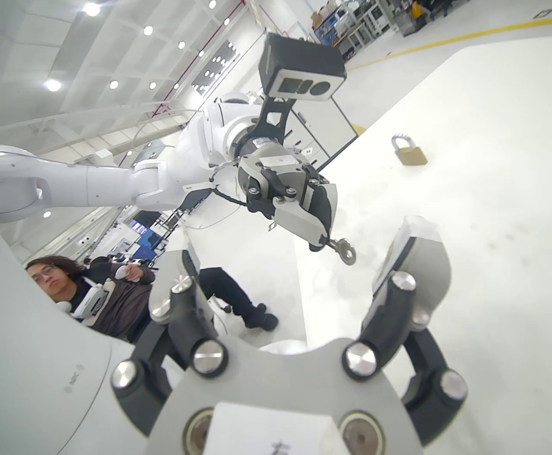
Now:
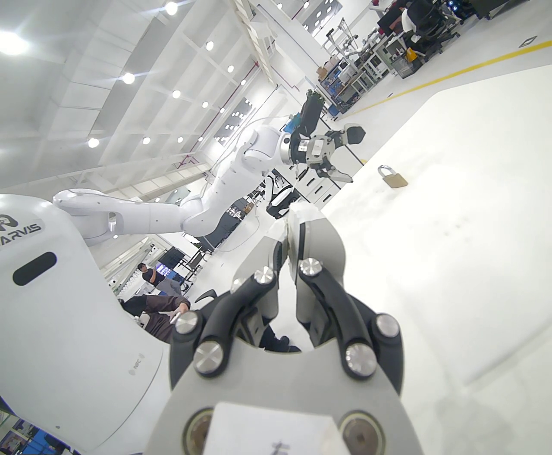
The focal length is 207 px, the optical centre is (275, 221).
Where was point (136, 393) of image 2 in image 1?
[77, 412]
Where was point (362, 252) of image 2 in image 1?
[361, 247]
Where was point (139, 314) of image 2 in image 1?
[102, 281]
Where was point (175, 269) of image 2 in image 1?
[151, 228]
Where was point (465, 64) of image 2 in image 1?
[473, 30]
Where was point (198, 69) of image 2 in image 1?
[174, 1]
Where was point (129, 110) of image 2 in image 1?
[92, 47]
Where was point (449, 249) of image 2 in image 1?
[493, 269]
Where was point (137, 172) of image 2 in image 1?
[105, 123]
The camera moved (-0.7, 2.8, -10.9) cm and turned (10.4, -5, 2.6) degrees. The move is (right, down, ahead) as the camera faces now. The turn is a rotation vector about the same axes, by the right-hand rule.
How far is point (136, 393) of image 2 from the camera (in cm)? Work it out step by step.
Same point in image 1: (77, 412)
Lens distortion: too large to triangulate
Depth by eye ≈ 32.6 cm
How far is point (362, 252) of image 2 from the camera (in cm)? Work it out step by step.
Same point in image 1: (361, 247)
Lens distortion: small
With the camera's turn undone = (361, 247) rotated by (-10.4, 5, -2.6) degrees = (389, 284)
Disparity in y = 284 − 252 = 32 px
Pixels from centre = 284 − 221 = 63 px
Depth = (focal length × move down − pixels from centre × move ahead) ÷ disparity = (207 × 2.8 − 63 × (-10.9)) ÷ 32 = (579.6 − (-686.7)) ÷ 32 = 1266.3 ÷ 32 = 39.6 cm
